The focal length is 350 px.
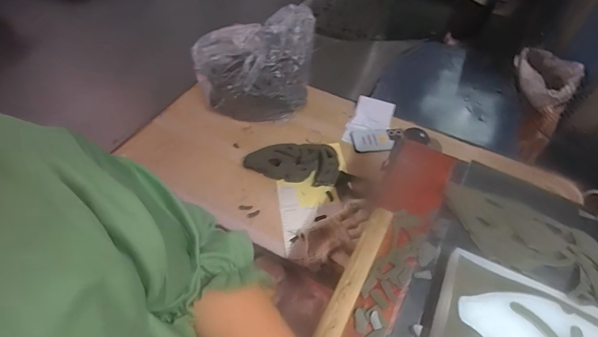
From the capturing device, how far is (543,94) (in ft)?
5.604

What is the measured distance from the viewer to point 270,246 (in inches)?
32.12

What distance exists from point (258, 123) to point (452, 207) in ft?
2.190

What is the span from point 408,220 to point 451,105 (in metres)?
1.144

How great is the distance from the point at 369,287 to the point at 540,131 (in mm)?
1847

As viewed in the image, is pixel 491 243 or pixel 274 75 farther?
pixel 274 75

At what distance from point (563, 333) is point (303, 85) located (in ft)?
2.861

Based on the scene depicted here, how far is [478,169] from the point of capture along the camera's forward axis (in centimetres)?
67.4

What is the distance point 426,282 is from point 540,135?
1.806 meters

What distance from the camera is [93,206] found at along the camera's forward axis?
0.655ft

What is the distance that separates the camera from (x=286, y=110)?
1066mm

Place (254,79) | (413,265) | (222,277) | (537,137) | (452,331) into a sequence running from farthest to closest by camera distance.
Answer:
(537,137) > (254,79) > (413,265) > (452,331) > (222,277)

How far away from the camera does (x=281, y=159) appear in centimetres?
95.8

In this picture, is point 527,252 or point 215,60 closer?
point 527,252

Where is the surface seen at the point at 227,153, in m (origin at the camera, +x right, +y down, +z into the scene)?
(-0.213, -0.045, 1.020)

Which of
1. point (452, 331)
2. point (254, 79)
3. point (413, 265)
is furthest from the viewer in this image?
point (254, 79)

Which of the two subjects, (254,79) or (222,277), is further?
(254,79)

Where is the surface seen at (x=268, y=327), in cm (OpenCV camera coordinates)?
(-2.8, 14.3, 31.2)

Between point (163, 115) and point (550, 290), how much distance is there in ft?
3.478

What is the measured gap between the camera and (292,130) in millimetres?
1057

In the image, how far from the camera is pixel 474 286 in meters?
0.476

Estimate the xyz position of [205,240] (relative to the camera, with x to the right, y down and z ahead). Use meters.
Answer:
(-0.096, 0.074, 0.356)

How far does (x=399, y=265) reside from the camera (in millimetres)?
536
